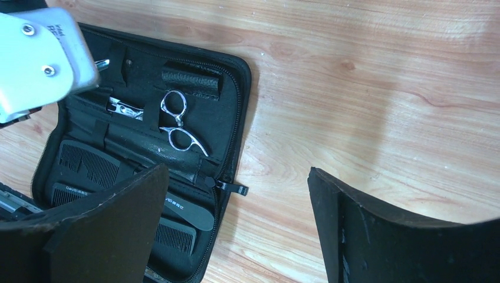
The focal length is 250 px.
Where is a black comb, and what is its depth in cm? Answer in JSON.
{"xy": [176, 235], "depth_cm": 23.4}
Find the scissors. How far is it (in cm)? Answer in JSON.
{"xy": [118, 107], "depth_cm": 24.5}
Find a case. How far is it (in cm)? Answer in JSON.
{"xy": [105, 144], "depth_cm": 27.1}
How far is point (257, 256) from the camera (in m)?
0.24
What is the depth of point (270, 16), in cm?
18.6
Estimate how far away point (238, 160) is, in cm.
22.4
